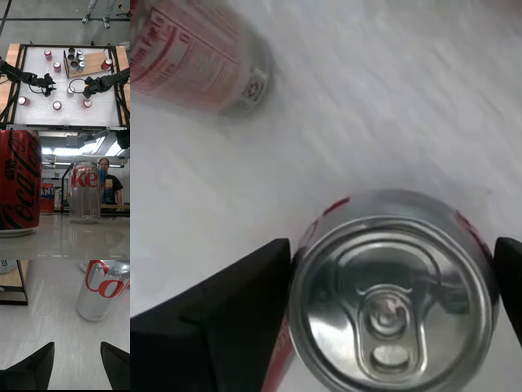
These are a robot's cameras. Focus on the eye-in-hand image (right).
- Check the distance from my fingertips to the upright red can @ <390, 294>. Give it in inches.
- I estimate 0.6 in.
